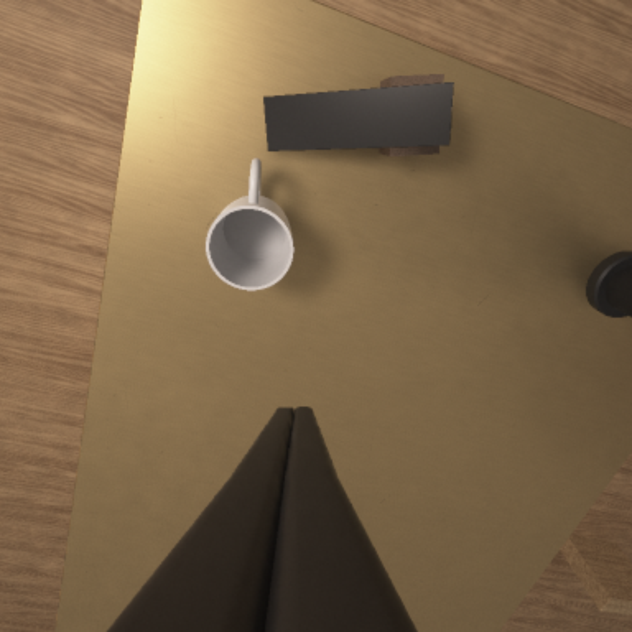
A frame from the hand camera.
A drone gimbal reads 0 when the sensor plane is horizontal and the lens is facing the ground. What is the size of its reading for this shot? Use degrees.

24

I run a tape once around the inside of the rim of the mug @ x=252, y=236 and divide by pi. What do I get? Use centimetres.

8.2

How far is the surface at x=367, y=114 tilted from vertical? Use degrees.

66

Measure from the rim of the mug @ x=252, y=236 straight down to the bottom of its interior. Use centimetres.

9.0

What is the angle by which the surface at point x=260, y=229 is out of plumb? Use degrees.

90

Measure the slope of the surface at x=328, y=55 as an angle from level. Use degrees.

0

